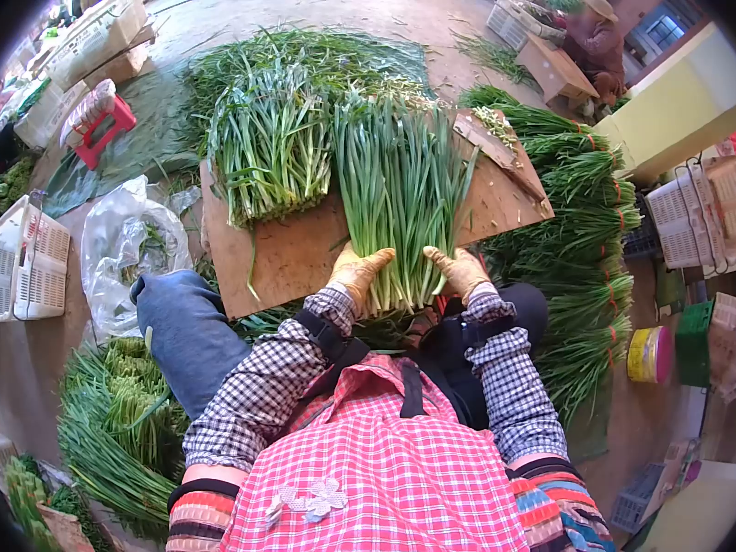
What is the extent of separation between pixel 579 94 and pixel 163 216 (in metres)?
2.482

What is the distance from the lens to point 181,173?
84.0 cm

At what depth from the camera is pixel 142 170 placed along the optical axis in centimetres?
85.2

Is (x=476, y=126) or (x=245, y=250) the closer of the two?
(x=245, y=250)

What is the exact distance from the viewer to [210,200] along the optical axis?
0.472 meters

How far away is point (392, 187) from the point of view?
1.637 ft

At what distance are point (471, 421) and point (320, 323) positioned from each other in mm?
294

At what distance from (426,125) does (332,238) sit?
341 millimetres

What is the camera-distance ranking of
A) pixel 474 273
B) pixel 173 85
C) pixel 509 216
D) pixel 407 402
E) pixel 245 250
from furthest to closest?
pixel 173 85
pixel 509 216
pixel 245 250
pixel 474 273
pixel 407 402

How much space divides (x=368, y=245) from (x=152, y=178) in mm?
1008

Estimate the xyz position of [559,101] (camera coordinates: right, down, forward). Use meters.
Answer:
(1.290, -1.214, 1.316)

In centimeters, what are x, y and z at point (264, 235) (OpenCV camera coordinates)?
(-18.2, -7.3, 47.3)

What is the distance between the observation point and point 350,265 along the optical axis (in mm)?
398

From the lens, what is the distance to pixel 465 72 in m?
1.249

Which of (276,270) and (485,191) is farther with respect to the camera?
(485,191)

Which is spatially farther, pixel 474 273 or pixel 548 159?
pixel 548 159

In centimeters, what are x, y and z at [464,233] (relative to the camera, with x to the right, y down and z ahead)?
(18.9, -8.4, 53.2)

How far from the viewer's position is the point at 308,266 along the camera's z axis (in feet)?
1.548

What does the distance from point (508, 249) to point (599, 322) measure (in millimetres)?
453

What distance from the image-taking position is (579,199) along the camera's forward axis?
0.703 metres

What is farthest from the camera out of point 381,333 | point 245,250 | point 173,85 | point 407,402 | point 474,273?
point 173,85

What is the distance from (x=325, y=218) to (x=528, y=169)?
0.537 metres

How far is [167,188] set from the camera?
0.847 metres
